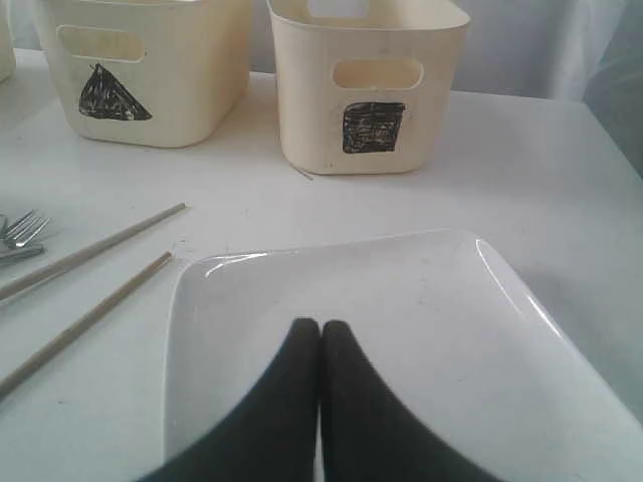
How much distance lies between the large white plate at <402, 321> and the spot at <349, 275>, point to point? 5.9cm
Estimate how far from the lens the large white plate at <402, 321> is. 34.8cm
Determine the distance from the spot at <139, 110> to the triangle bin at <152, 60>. 6.2cm
